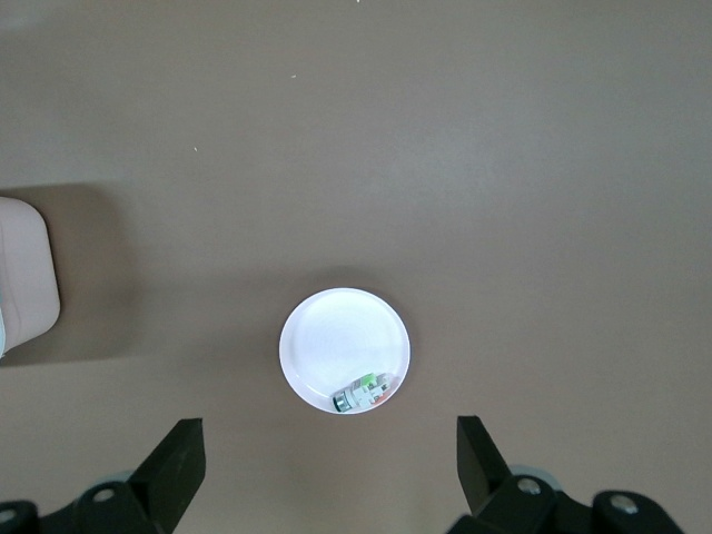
Input: I'm about to grab the white plate at [323, 334]. How wide is it?
[1] 15.9 in [2] 7.3 in [3] 34.3 in [4] 74.3 in
Output: [2]
